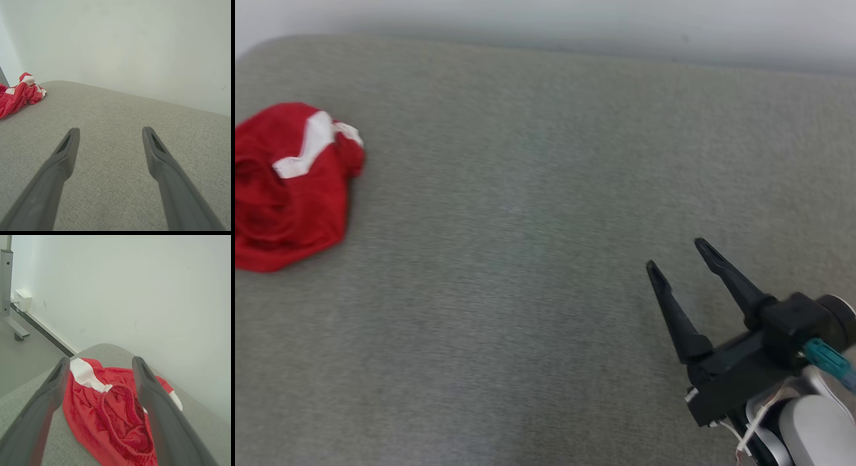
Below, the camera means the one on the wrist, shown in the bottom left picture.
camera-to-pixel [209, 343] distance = 52 centimetres
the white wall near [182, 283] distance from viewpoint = 50 centimetres
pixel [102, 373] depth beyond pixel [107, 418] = 7 centimetres
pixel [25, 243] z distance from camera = 72 centimetres
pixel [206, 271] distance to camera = 47 centimetres
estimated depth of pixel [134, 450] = 21 centimetres
